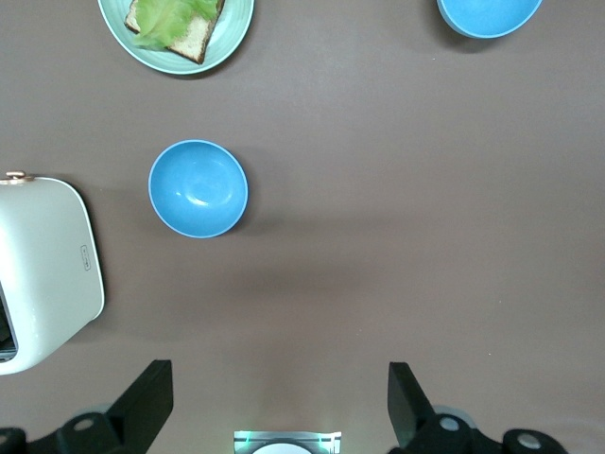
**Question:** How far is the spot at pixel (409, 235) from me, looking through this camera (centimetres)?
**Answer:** Estimated at 57.5 centimetres.

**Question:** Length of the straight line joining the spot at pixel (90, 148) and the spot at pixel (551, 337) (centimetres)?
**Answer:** Around 80.5 centimetres.

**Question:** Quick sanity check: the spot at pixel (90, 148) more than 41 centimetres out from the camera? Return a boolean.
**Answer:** True

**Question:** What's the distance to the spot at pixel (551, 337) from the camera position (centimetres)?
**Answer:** The spot at pixel (551, 337) sits about 62.6 centimetres away.

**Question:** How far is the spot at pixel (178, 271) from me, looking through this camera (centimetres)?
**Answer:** Estimated at 58.4 centimetres.

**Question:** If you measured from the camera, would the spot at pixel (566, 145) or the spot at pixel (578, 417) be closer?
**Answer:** Should be the spot at pixel (566, 145).

